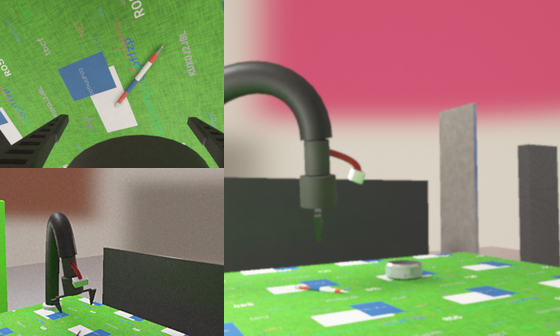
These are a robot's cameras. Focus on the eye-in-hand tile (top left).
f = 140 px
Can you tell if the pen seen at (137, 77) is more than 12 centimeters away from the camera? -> yes
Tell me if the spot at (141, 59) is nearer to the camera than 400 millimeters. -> yes
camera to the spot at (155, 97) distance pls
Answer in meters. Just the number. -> 0.230
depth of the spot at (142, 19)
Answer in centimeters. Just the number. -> 19.6
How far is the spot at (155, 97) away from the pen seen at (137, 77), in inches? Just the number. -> 1.9
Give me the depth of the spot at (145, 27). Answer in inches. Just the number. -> 7.8
